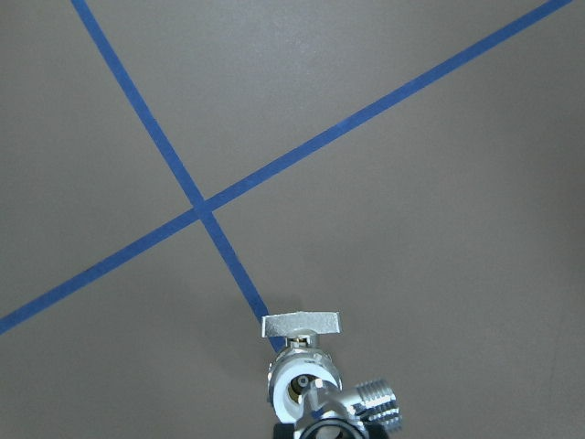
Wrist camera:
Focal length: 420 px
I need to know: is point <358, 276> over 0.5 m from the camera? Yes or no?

No

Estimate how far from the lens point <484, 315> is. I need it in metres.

0.310

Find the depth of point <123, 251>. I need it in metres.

0.317

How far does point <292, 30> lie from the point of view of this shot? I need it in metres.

0.342

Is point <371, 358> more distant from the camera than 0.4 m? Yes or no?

No

